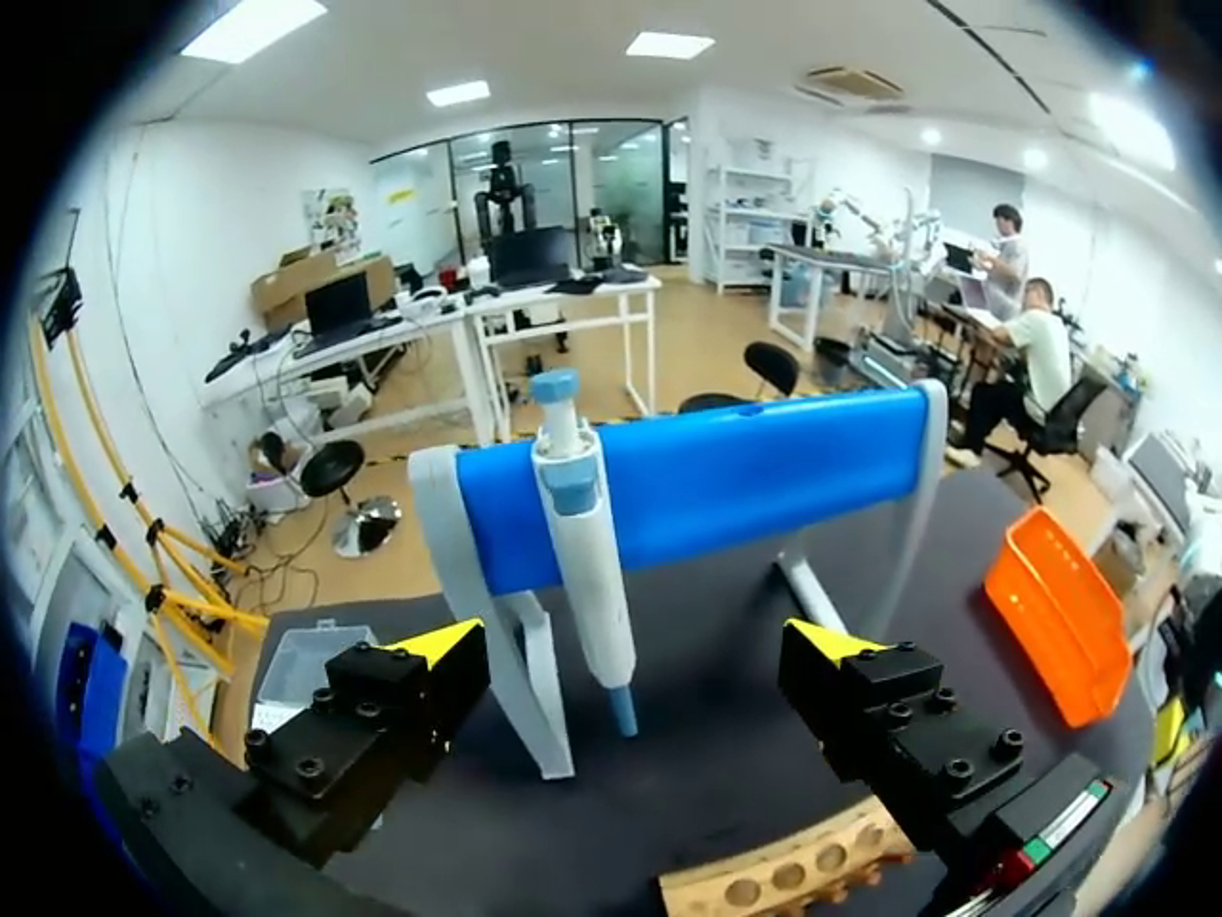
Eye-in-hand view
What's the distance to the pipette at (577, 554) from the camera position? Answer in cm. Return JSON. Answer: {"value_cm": 14.6}
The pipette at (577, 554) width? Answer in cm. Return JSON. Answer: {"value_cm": 2.3}
